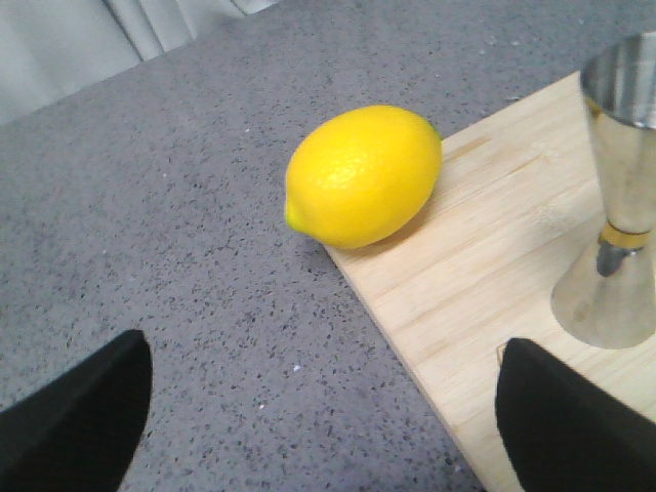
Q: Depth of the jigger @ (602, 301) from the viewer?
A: Approximately 19.8cm.
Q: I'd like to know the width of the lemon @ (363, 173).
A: Looks like 6.7cm.
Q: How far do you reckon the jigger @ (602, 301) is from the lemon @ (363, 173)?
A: They're about 10.9cm apart.
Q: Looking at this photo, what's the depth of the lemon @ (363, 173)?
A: That's 22.7cm.
